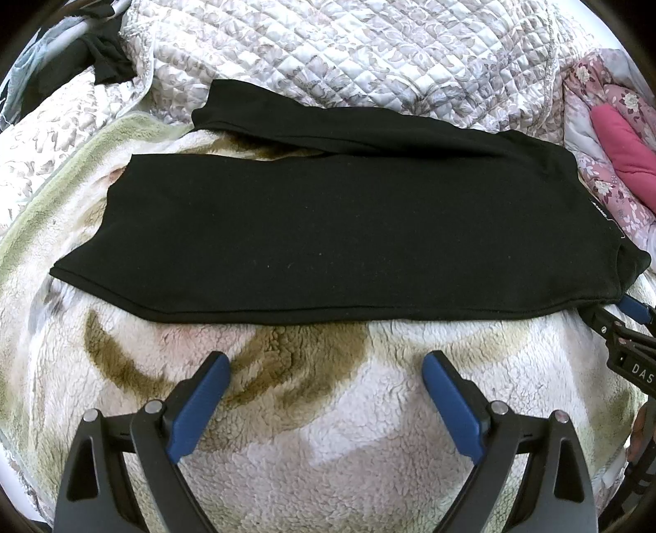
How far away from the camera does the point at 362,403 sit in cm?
9.2

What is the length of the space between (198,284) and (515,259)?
196 millimetres

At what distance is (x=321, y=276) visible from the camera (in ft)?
0.426

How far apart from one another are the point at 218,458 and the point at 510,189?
288 millimetres

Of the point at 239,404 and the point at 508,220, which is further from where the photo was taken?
the point at 508,220

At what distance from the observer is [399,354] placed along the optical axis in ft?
0.350

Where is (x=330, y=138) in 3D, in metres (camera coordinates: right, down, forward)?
(0.003, -0.126, 0.228)

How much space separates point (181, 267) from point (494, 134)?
0.434 meters

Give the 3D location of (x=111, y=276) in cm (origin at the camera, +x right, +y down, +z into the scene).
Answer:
(-13.8, 0.4, 11.8)

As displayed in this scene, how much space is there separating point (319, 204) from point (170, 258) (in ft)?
0.343

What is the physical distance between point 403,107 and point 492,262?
1.084ft

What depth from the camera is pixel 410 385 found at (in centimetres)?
9.7

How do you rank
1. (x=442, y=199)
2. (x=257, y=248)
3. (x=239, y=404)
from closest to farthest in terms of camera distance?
(x=239, y=404) → (x=257, y=248) → (x=442, y=199)

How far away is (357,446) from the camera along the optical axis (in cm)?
8.0

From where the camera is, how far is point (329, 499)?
0.213ft

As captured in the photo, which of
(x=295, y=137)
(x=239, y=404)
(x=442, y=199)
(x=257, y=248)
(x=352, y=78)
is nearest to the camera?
(x=239, y=404)

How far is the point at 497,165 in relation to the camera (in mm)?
214

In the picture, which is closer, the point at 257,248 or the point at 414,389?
the point at 414,389

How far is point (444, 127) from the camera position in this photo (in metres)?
0.248

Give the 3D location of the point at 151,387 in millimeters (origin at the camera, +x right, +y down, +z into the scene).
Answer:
(-89, 59, 93)

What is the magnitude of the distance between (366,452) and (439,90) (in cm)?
46.1

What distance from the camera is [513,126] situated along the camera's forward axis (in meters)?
0.343

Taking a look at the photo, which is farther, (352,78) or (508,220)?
(352,78)
